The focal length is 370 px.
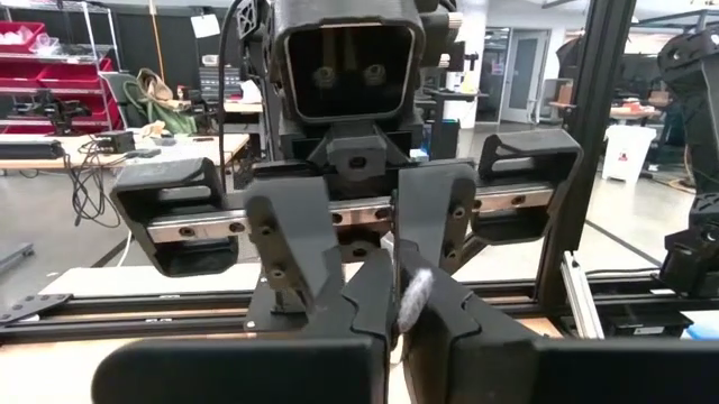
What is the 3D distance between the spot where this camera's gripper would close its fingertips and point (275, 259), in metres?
0.053

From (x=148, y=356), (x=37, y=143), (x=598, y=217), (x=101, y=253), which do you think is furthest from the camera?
(x=598, y=217)

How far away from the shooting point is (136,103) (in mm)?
2447

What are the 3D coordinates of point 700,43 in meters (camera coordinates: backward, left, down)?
(-0.468, -0.438, -0.210)

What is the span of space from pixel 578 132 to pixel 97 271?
0.756 meters

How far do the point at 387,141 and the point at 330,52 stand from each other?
0.041 metres

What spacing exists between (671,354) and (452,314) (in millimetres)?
35

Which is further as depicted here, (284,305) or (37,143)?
(37,143)

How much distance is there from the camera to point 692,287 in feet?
1.769

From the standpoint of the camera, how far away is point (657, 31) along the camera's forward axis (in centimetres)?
405.4

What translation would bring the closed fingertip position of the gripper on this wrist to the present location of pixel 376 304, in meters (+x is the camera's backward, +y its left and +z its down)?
(0.039, 0.007, 0.000)

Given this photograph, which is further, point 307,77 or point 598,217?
point 598,217

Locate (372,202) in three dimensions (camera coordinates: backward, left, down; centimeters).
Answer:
(-15.3, -0.4, -0.1)

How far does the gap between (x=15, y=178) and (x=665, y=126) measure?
279.96 inches

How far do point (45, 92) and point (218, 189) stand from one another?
103.84 inches

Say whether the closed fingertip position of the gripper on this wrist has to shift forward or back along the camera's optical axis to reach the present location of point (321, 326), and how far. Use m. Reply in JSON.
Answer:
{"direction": "back", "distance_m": 0.047}

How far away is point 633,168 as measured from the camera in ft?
12.886

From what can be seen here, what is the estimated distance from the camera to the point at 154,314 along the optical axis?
50.0 centimetres

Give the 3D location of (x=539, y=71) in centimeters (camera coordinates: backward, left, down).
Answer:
(-475.0, -233.2, -176.3)

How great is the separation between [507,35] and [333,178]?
529.4 centimetres

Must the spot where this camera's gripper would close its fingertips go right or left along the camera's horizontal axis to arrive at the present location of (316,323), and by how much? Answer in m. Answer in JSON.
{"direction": "left", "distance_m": 0.018}

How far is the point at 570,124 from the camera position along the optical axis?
0.431m

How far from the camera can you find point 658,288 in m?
0.578

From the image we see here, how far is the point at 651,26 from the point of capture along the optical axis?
13.218 ft

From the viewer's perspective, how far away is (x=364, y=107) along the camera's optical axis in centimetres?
14.6

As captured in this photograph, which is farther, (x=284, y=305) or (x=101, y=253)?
(x=101, y=253)

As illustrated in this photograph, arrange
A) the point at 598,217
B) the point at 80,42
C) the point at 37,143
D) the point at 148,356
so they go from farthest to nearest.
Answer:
the point at 80,42 → the point at 598,217 → the point at 37,143 → the point at 148,356
